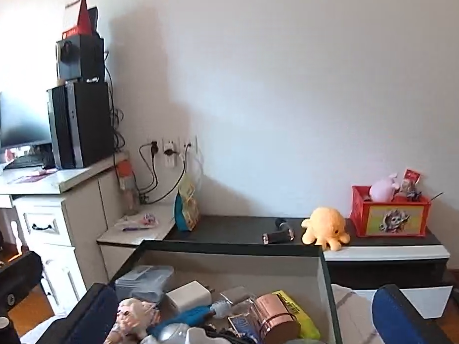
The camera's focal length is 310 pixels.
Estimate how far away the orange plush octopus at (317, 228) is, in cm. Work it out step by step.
Real size: about 18.2 cm
Edge pixels: (301, 228), (347, 228)
Size in the image = 347 - 301 = 46 px
Distance = focal length * real size / size in the image = 310 * 18.2 / 46 = 122.7 cm
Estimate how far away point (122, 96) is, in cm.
136.9
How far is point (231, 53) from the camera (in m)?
1.25
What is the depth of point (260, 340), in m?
0.30
